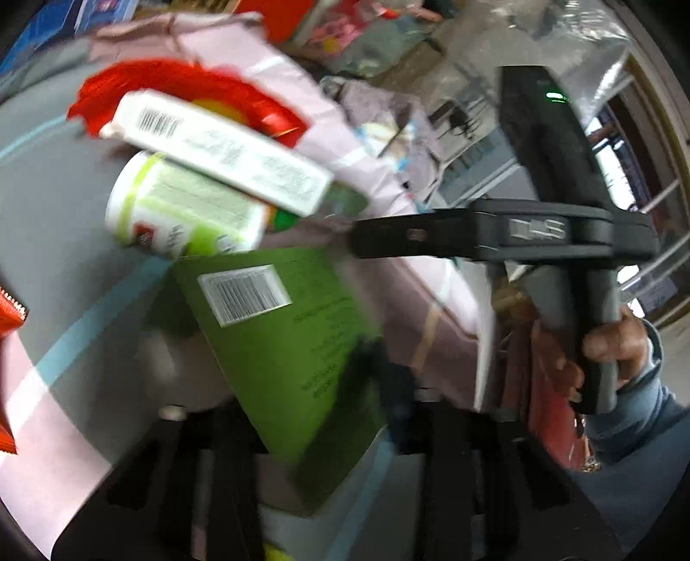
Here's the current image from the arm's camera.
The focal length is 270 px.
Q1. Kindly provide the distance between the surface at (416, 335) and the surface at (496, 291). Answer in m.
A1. approx 1.859 m

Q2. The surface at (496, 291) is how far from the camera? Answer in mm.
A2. The depth is 1737 mm.

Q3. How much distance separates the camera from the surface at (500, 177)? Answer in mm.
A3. The surface at (500, 177) sits about 1478 mm away.

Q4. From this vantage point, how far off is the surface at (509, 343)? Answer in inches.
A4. About 54.6 in.

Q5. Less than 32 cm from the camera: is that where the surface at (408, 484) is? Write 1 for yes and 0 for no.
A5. 1

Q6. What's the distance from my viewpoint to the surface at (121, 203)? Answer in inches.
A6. Somewhere near 3.6 in.

